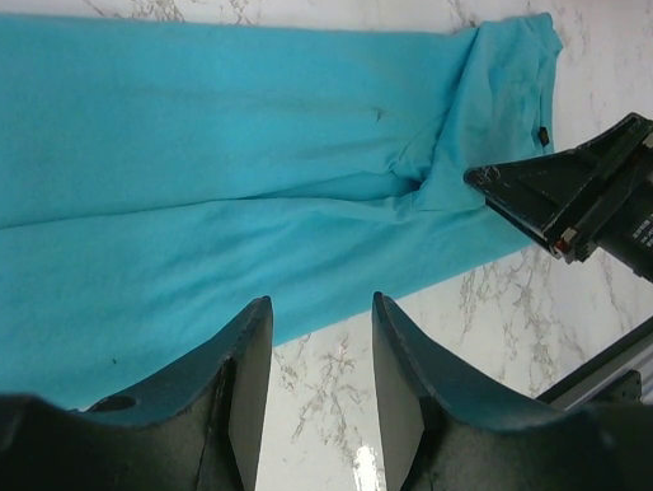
the surface at (417,443) ↔ the surface at (3,214) distance: 248 millimeters
how much farther the surface at (325,144) is than the surface at (3,214): 106 millimeters
closer to viewer the surface at (242,45) vs the surface at (417,443): The surface at (417,443)
depth at the surface at (301,182): 341 millimeters
the surface at (404,59) depth: 390 millimeters
d(the surface at (404,59), the surface at (325,144)): 105 millimeters
the surface at (222,211) range from camera: 308 millimeters
